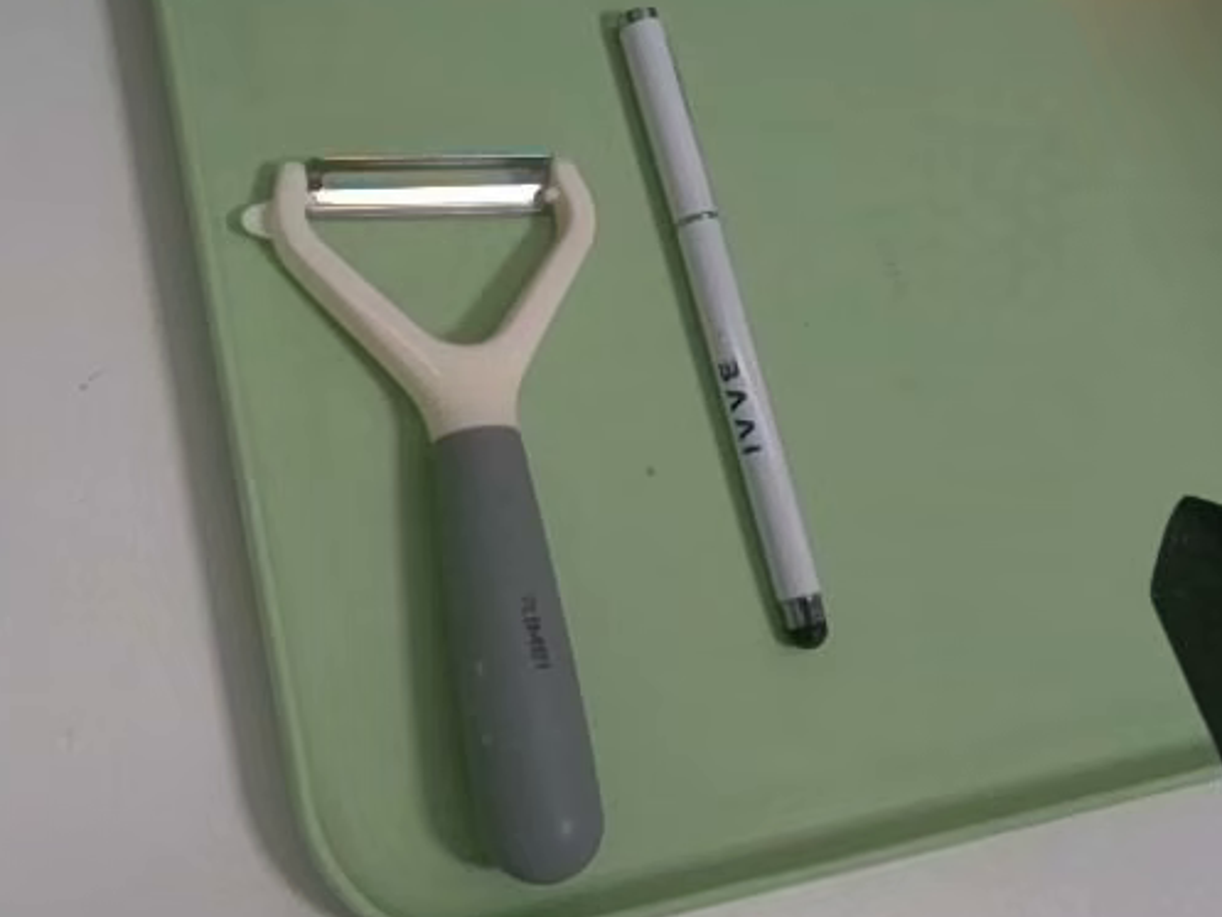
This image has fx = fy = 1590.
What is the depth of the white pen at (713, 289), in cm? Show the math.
Real size ~ 14.0 cm
Opposite edges: (637, 8), (811, 646)
Apparent size = sqrt((811 - 637)**2 + (646 - 8)**2) = 661 px
Depth = focal length * real size / apparent size = 1590 * 14.0 / 661 = 33.7 cm
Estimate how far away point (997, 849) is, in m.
0.342
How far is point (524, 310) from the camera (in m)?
0.312
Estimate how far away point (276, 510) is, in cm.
30.1
